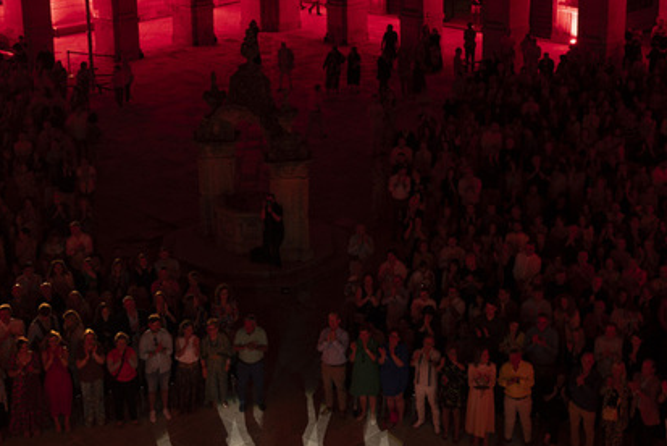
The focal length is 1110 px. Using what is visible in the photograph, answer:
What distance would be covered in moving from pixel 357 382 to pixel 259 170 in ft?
20.1

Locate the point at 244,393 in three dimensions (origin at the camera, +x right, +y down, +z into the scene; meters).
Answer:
(-0.97, 1.85, 12.33)

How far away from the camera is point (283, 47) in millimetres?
25284

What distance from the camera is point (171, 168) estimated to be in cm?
2064

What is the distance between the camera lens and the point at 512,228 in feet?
45.2

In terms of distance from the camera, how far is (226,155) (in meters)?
16.4

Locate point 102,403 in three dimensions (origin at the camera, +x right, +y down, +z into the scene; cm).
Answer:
(-244, 189, 1199)

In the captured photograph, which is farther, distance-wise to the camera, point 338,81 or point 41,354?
point 338,81

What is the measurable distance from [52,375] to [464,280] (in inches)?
177

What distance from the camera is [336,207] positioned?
60.4 feet

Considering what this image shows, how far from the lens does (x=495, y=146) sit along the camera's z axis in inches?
671

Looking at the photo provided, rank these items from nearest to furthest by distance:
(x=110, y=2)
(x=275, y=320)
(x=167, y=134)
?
1. (x=275, y=320)
2. (x=167, y=134)
3. (x=110, y=2)

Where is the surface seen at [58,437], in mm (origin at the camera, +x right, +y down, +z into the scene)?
(-2867, 2225, 11886)

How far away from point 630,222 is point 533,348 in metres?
3.16

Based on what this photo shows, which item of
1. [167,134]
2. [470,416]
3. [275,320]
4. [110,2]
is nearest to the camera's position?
[470,416]

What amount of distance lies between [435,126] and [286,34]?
14.1 metres

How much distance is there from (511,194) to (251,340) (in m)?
5.16

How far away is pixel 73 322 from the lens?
468 inches

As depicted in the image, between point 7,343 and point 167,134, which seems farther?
point 167,134

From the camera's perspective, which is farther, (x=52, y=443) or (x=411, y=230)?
(x=411, y=230)

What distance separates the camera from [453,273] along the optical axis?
1301 centimetres

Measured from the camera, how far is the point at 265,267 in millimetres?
15597

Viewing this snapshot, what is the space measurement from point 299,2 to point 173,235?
16978mm
